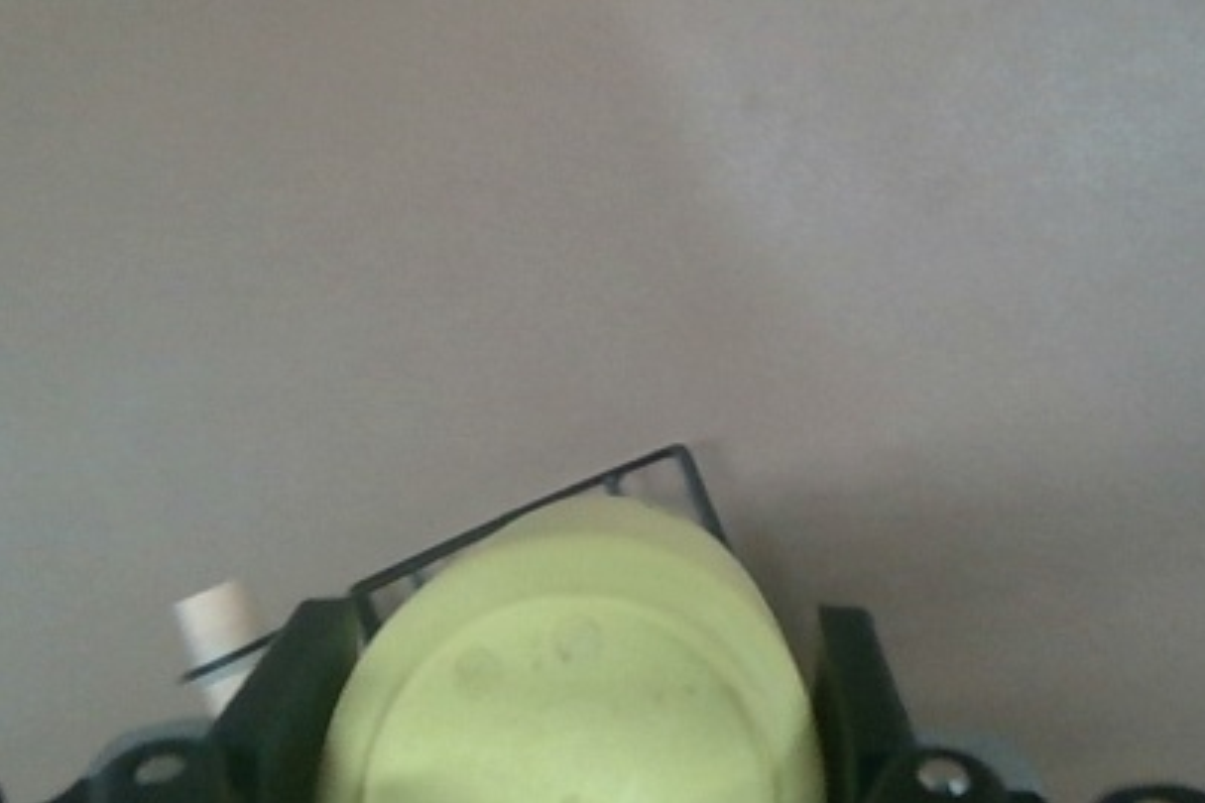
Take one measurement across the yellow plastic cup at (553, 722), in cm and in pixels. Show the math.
Real span ~ 5.4 cm
Endpoints: (334, 722), (810, 722)
Span in the image = 810 - 334 = 476 px
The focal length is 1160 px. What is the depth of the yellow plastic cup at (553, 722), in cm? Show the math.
Depth = focal length * real span / span in the image = 1160 * 5.4 / 476 = 13.2 cm
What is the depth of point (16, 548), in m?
0.44
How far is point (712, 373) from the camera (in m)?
0.39
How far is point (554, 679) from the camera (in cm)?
12.7
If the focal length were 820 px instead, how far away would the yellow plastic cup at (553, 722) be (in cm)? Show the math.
Depth = focal length * real span / span in the image = 820 * 5.4 / 476 = 9.3 cm
